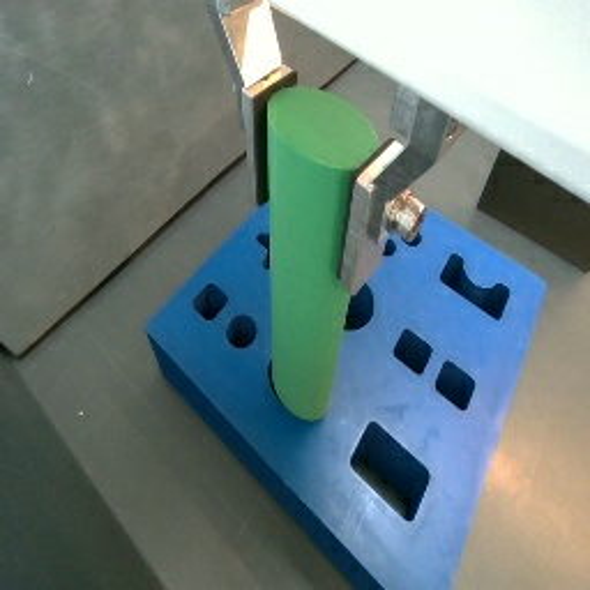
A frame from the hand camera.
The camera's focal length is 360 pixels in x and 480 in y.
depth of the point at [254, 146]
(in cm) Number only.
13.7

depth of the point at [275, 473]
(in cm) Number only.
21.5

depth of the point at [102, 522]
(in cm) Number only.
22.6

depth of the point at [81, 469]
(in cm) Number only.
26.1

